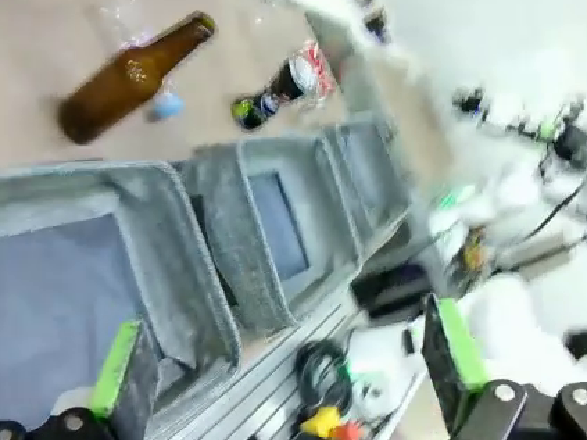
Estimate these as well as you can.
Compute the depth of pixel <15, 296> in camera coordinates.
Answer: 36.1 cm
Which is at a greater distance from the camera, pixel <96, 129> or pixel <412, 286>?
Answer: pixel <412, 286>
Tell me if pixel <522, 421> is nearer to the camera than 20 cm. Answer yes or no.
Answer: yes
